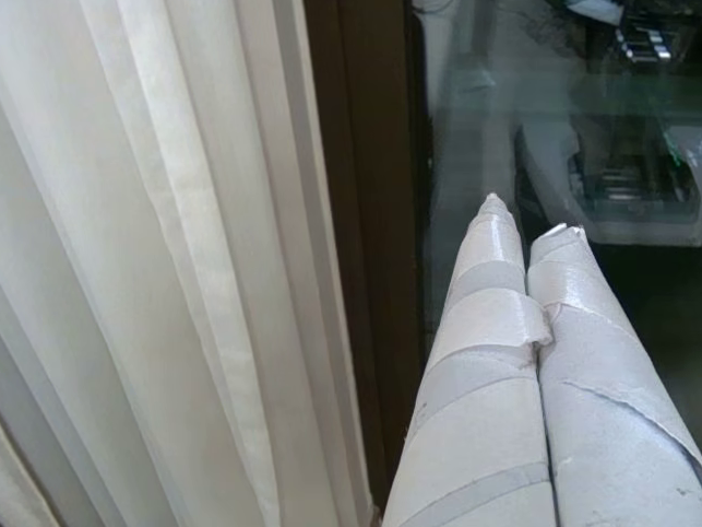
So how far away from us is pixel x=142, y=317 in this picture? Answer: About 67.5 centimetres.
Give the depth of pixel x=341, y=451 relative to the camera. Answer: About 102.3 centimetres.
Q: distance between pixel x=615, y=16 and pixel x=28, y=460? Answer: About 79.5 centimetres.
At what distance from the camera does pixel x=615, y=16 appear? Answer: About 69.5 centimetres.
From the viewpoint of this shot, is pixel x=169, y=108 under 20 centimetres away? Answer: No.
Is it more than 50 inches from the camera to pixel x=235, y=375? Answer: No.
